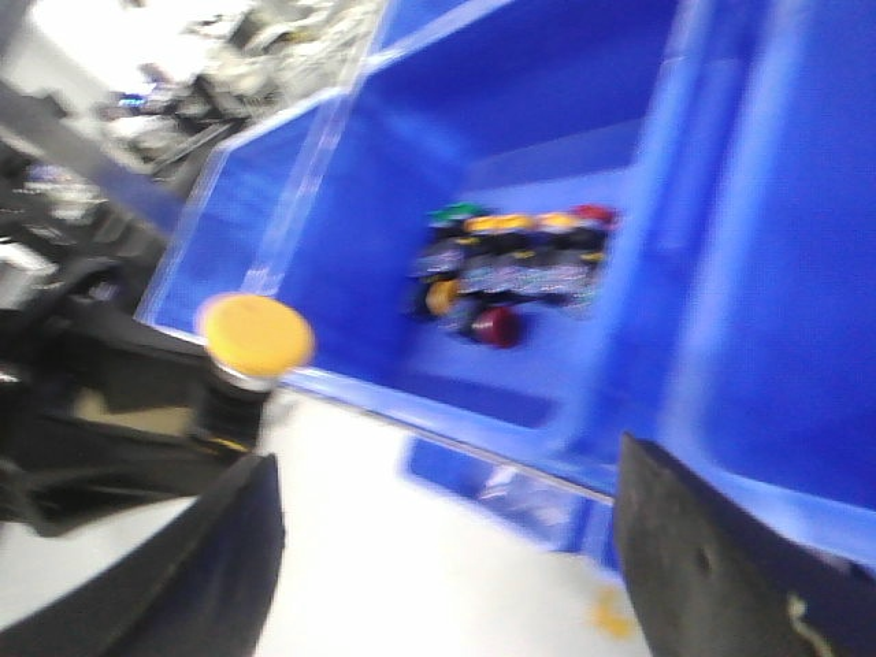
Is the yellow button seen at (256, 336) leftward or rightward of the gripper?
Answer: Left.
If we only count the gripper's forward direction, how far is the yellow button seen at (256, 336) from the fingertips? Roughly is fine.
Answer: About 12 centimeters.
